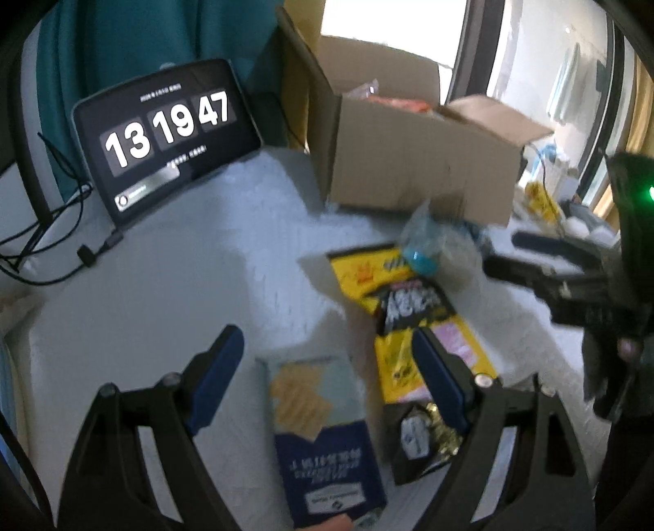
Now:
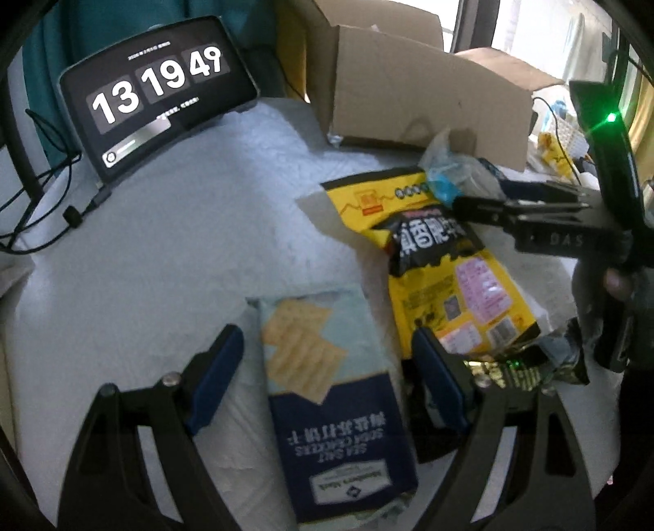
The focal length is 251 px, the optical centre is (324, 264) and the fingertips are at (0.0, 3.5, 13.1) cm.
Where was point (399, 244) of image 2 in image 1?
[385, 311]
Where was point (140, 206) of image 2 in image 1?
[152, 256]
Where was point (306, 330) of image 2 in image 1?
[303, 387]
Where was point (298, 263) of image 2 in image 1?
[297, 328]
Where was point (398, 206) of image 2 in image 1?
[386, 278]
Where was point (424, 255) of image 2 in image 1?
[405, 321]
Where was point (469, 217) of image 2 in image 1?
[446, 287]
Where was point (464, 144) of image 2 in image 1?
[452, 208]
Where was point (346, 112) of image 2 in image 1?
[343, 181]
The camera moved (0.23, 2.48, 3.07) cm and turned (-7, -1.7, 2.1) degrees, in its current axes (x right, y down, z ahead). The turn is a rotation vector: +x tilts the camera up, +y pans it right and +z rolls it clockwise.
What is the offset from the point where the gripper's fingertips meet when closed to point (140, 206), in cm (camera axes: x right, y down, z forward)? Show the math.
Match in image 1: (152, 256)
Lens distortion: too large to triangulate
Depth ≈ 17.0 cm
Right of the camera ≈ -15.9 cm
Down from the camera ≈ -5.0 cm
Offset = (right, down, depth) - fingertips = (-15.9, -5.0, 17.0) - (0.0, 3.5, 13.1) = (-15.9, -8.5, 3.9) cm
Between the fingers? no
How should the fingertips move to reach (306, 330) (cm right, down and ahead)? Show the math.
Match in image 1: (303, 387)
Lens distortion: too large to triangulate
Depth ≈ 10.7 cm
Right of the camera = (x - centre x) · depth / focal length = (306 - 324) · 10.7 / 251 = -0.8 cm
Down from the camera = (y - centre y) · depth / focal length = (330 - 264) · 10.7 / 251 = 2.8 cm
Offset = (right, down, depth) - fingertips = (-0.8, 2.8, 10.7) - (0.0, 3.5, 13.1) = (-0.8, -0.7, -2.4) cm
Between the fingers? maybe
